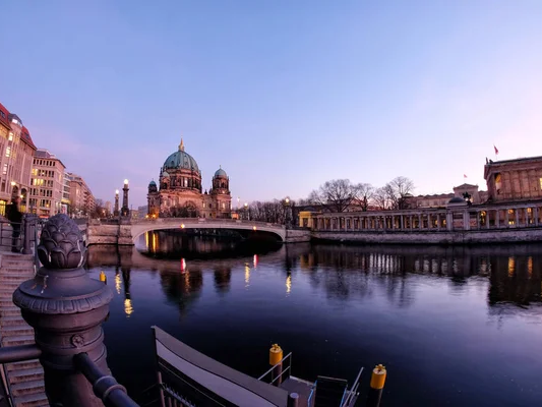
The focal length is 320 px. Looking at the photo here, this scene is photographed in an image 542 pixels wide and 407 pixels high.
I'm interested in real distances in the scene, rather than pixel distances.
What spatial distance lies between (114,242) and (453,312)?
5597 centimetres

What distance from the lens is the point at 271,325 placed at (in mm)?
16574

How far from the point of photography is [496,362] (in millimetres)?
11883

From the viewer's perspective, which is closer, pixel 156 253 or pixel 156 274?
pixel 156 274

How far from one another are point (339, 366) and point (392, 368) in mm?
1953

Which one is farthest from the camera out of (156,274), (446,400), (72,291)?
(156,274)

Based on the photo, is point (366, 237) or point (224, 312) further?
point (366, 237)

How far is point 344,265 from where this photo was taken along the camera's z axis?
39.2 meters

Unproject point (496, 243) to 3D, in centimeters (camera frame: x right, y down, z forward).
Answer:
(4259, 761, 5781)

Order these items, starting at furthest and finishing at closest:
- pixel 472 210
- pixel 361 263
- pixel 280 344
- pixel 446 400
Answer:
pixel 472 210 > pixel 361 263 > pixel 280 344 > pixel 446 400

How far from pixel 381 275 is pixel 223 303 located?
17.8 metres

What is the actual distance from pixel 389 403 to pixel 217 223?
2151 inches

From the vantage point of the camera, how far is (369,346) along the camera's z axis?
13.7m

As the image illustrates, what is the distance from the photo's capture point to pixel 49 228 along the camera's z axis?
9.64 feet

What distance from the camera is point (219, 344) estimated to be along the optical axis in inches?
557

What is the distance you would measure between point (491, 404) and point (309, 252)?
44.4m

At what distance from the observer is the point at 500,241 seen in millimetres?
58470

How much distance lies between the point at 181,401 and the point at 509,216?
84824 mm

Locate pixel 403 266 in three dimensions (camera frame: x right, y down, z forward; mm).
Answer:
(15853, 7507, 37200)

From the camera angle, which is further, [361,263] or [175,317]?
[361,263]

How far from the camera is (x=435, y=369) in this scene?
11.5m

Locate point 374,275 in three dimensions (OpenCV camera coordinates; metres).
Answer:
(10.53, 7.27, 31.59)

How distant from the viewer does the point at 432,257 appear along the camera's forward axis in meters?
43.2
